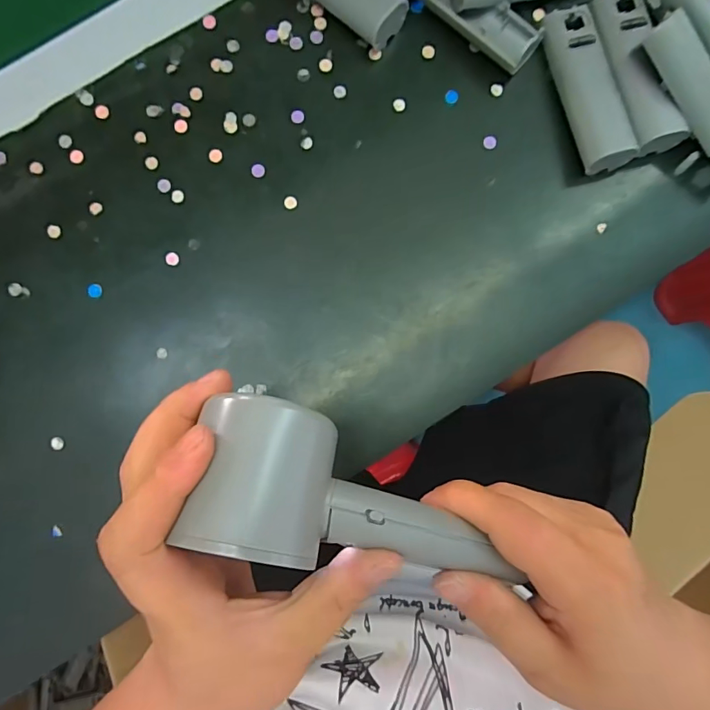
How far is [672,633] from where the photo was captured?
199 millimetres

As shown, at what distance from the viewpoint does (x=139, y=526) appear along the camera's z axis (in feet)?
0.451

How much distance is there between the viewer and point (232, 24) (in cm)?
31.4

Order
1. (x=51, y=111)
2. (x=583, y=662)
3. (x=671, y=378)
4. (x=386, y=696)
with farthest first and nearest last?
1. (x=671, y=378)
2. (x=51, y=111)
3. (x=386, y=696)
4. (x=583, y=662)

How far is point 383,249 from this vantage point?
0.984 feet

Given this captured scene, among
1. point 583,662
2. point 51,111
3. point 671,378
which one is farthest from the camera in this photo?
point 671,378

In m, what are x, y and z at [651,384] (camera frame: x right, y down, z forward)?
(0.802, 0.086, 1.258)

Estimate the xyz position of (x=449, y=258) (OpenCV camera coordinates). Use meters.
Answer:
(0.060, -0.060, 0.299)

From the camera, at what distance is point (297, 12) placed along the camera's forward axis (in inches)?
12.47

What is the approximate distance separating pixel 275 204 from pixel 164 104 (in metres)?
0.096

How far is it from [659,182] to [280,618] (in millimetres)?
352

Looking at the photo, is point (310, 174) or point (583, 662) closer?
point (583, 662)

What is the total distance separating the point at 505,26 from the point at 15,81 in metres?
0.322

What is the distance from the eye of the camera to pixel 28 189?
0.295m

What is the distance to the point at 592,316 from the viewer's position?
308 mm

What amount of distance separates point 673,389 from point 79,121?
1.380 m

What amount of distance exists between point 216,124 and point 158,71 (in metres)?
0.051

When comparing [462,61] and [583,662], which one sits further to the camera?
[462,61]

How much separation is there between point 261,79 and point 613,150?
0.225 meters

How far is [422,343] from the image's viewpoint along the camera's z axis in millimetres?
293

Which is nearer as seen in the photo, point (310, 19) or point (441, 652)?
point (441, 652)

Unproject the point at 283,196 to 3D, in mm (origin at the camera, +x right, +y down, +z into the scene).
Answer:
(-46, -99, 300)

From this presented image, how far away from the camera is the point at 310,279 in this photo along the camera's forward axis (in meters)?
0.295
